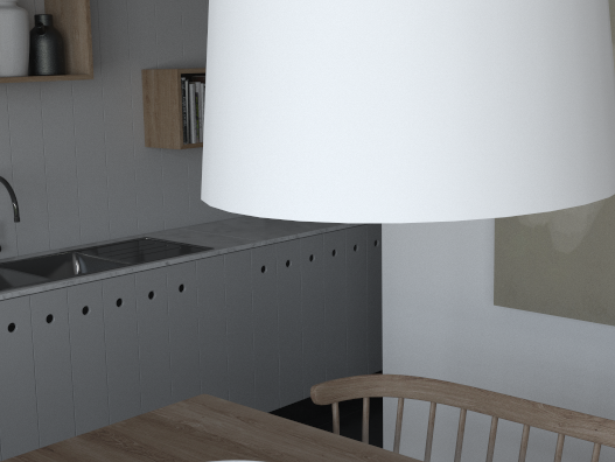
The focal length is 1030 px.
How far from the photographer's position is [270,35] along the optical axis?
0.94 m

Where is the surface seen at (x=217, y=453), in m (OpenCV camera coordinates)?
(-0.18, 0.45, 2.07)

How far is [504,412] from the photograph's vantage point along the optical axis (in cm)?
219

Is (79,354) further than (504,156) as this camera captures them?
Yes

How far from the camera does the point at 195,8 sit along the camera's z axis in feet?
15.6

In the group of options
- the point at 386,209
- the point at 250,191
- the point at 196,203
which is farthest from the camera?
the point at 196,203

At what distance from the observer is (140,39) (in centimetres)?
454

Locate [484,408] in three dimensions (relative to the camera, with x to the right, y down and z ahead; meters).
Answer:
(0.38, 0.38, 2.22)

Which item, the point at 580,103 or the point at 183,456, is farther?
the point at 183,456

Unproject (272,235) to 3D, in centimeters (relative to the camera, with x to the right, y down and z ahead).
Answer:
(-16, 2, 456)

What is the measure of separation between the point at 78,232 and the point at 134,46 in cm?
85

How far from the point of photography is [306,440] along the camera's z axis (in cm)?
213

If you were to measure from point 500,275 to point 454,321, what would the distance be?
0.28 m

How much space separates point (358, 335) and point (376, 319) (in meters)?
0.14

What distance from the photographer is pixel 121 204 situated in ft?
15.0

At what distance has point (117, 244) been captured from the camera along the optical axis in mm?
4417

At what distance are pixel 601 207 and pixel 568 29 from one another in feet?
6.21

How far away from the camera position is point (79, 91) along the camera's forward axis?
434 cm

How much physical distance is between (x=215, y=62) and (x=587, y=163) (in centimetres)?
37

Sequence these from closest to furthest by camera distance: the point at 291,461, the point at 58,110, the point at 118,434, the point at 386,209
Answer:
1. the point at 386,209
2. the point at 291,461
3. the point at 118,434
4. the point at 58,110

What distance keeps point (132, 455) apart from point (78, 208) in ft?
8.12

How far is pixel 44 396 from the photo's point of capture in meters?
3.69
